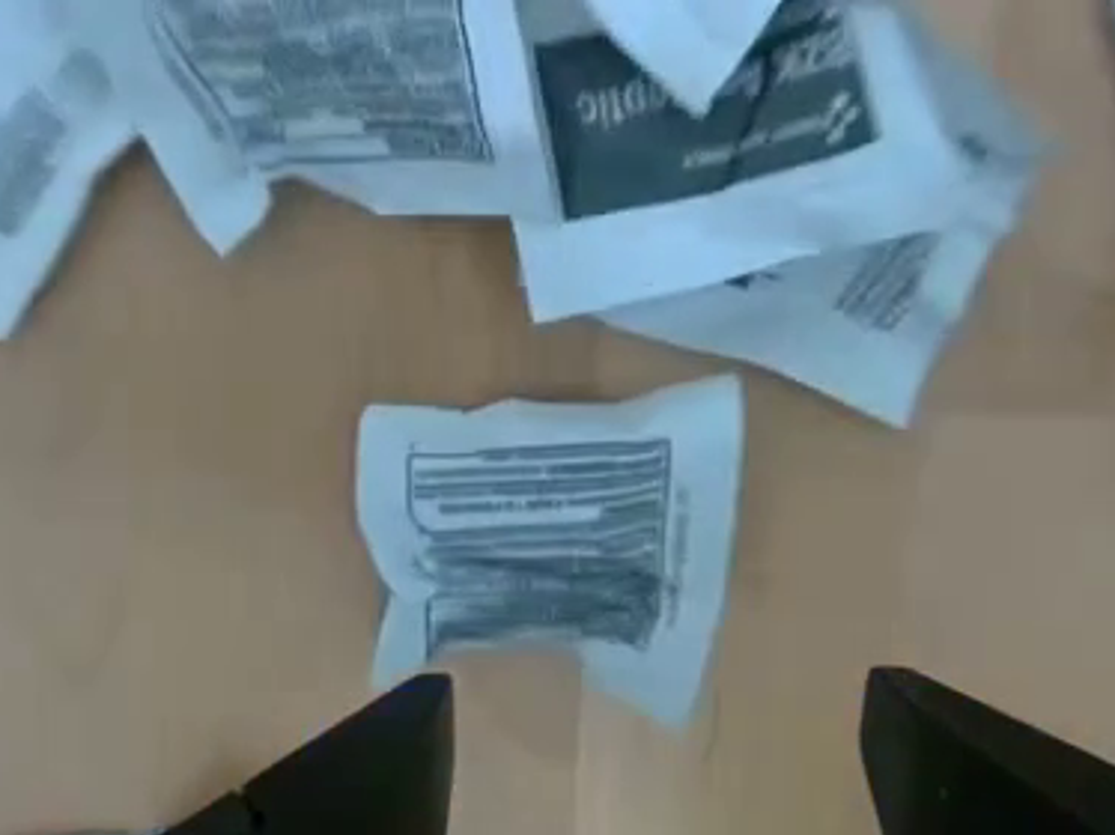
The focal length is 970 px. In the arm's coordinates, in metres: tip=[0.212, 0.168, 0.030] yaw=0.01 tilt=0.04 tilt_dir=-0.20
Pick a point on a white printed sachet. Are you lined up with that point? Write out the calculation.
White printed sachet: at (547, 508)
Going straight down, the gripper lands at: (628, 598)
Gap right in the image ≈ -0.011 m
Gap up in the image ≈ 0.014 m
Image right, in the arm's axes = (cos(yaw), sin(yaw)) = (cos(0.01), sin(0.01)) = (1.000, 0.010)
Image up, in the arm's axes = (-sin(yaw), cos(yaw)) = (-0.010, 1.000)
Move = gap right · image right + gap up · image up = -0.011 · (1.000, 0.010) + 0.014 · (-0.010, 1.000) = (-0.011, 0.014) m
Goal = tip + move = (0.212, 0.168) + (-0.011, 0.014) = (0.201, 0.182) m
Distance to move = √((-0.011)² + 0.014²) = 0.018 m
Lined up (within 0.02 m)? 0.018 < 0.02, so yes
